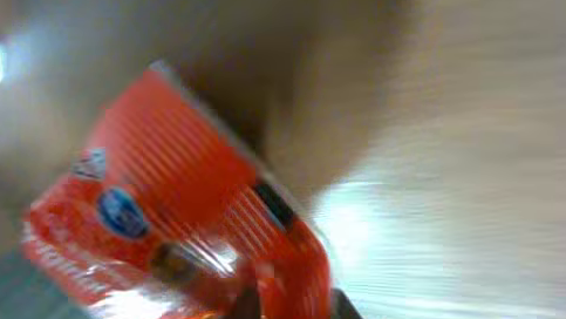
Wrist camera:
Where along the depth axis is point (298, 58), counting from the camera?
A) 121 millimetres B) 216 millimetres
A) 121 millimetres
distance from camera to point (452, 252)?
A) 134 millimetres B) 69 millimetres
A) 134 millimetres
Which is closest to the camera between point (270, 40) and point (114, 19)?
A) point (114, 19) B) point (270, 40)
B) point (270, 40)
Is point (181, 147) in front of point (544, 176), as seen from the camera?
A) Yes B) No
B) No
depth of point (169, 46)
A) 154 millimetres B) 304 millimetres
A) 154 millimetres
